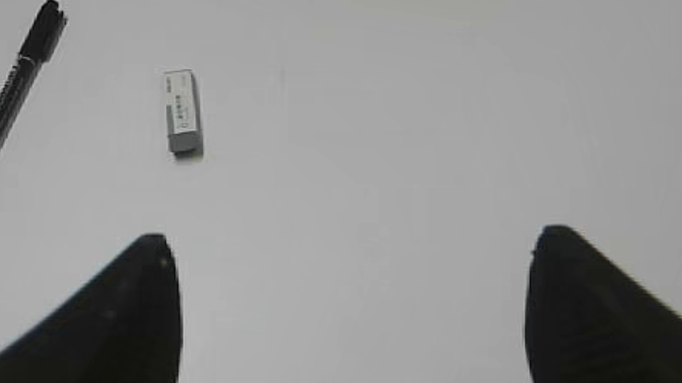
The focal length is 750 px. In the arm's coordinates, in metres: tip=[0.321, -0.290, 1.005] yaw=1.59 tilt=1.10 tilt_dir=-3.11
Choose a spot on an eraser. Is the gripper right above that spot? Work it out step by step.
Eraser: at (180, 111)
Where the gripper would land: below the picture
Gap right in the picture: about -0.097 m
Gap up in the picture: about 0.212 m
Picture right, in the arm's axes = (cos(yaw), sin(yaw)) = (cos(1.59), sin(1.59)) = (-0.019, 1.000)
Picture up, in the arm's axes = (-sin(yaw), cos(yaw)) = (-1.000, -0.019)
Move = gap right * picture right + gap up * picture up = -0.097 * (-0.019, 1.000) + 0.212 * (-1.000, -0.019) = (-0.210, -0.101) m
Goal = tip + move = (0.321, -0.290) + (-0.210, -0.101) = (0.111, -0.391) m
Distance to move = sqrt((-0.210)^2 + (-0.101)^2) = 0.233 m
Lined up (within 0.02 m)? 0.233 >= 0.02, so no
